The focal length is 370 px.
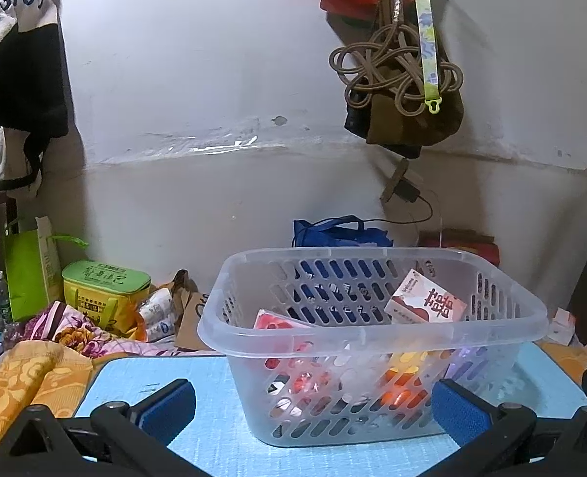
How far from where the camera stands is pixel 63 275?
933 mm

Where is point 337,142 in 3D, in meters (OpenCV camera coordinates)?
(0.117, -0.268, 0.981)

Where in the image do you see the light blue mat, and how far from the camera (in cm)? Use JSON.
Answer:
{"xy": [225, 446], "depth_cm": 27.5}

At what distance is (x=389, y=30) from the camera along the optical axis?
0.69m

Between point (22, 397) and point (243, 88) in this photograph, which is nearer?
point (22, 397)

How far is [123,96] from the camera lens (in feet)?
3.10

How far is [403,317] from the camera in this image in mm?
321

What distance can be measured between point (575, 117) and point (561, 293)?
2.105 feet

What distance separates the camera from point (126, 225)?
103.9 centimetres

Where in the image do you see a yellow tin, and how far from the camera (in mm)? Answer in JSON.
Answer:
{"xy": [105, 291], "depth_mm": 923}

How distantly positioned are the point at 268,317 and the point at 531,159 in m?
1.06

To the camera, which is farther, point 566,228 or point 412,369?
point 566,228

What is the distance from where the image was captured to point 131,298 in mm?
958

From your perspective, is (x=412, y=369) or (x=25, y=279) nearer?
(x=412, y=369)

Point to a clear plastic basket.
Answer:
[499,316]

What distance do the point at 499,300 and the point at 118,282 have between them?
3.197ft

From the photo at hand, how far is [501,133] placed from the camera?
0.95m

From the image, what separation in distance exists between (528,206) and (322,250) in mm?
947

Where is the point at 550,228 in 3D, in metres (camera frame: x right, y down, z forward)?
(0.858, -0.068, 1.010)

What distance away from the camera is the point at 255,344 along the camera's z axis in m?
0.22

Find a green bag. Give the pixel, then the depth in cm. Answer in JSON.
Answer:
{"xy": [27, 269], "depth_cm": 84.0}
